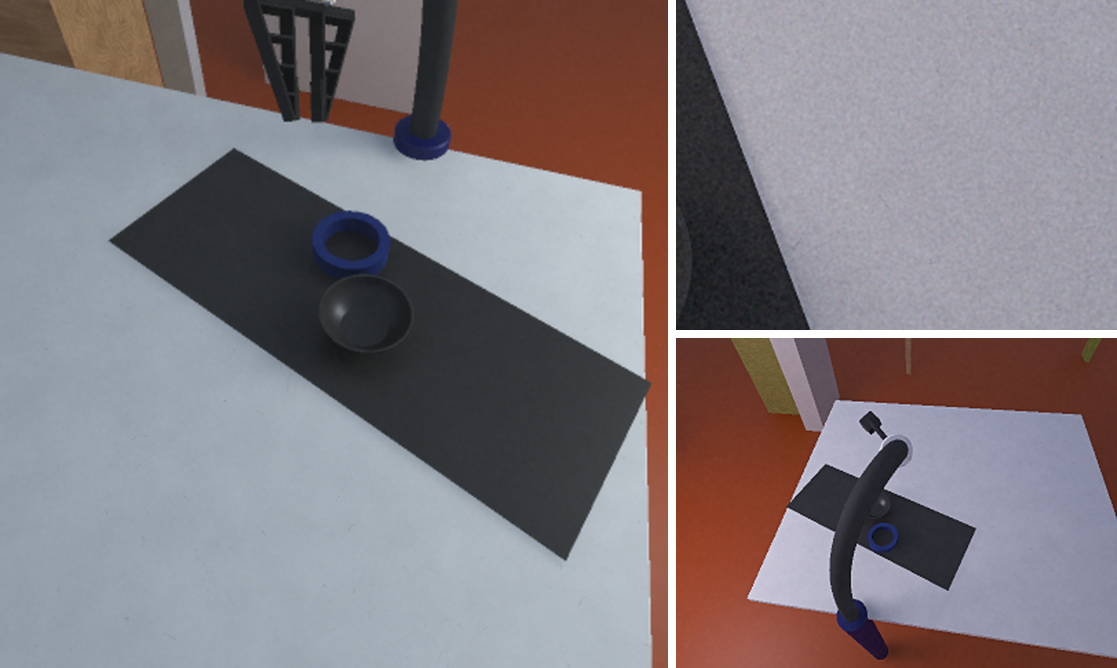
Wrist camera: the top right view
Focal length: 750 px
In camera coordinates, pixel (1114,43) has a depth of fifty centimetres.
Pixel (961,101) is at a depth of forty-five centimetres.
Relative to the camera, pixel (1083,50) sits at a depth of forty-nine centimetres.
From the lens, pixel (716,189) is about thirty-nine centimetres away.
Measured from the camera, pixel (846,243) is forty-one centimetres away.
